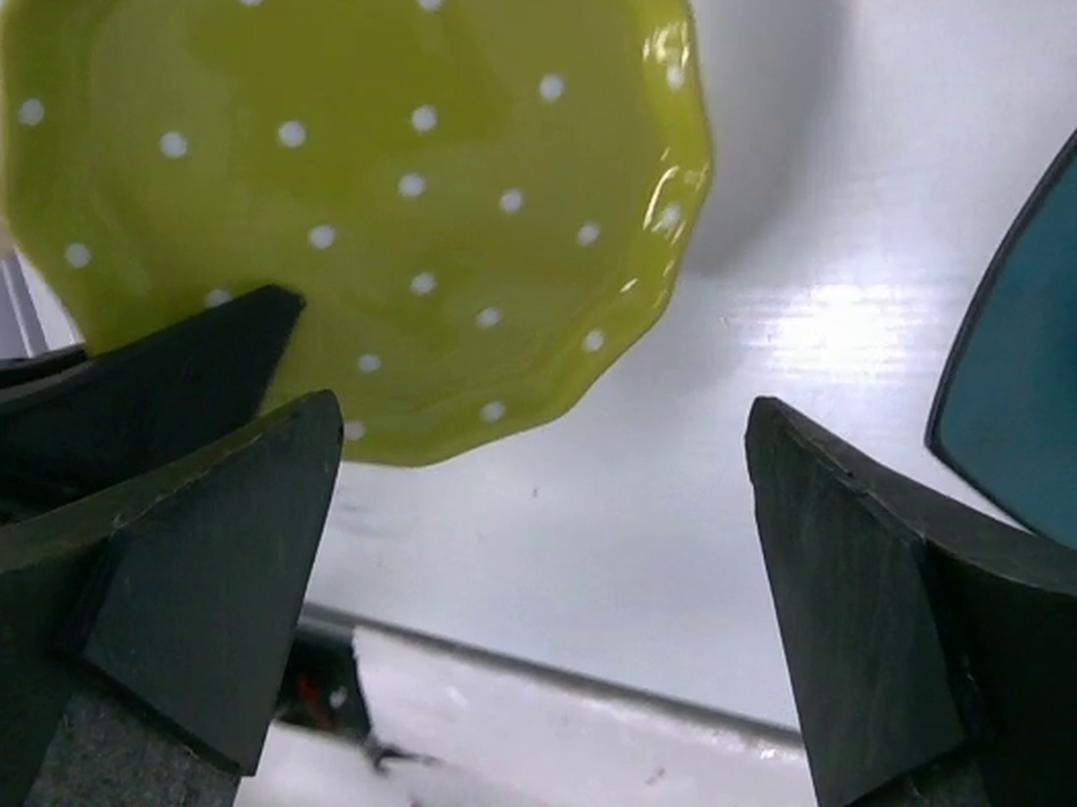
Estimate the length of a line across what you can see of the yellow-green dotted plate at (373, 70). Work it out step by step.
Real size ~ 18.4 cm
Edge pixels: (5, 145), (709, 145)
Size in pixels = 709 - 5 = 704 px
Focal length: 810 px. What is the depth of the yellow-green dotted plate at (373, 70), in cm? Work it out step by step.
Distance from the camera = focal length * real size / size in pixels = 810 * 18.4 / 704 = 21.2 cm
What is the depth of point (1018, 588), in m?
0.06
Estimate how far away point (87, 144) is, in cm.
20.8
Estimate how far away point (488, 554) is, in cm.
45.6
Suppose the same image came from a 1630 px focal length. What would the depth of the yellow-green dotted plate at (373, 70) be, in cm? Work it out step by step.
Distance from the camera = focal length * real size / size in pixels = 1630 * 18.4 / 704 = 42.6 cm
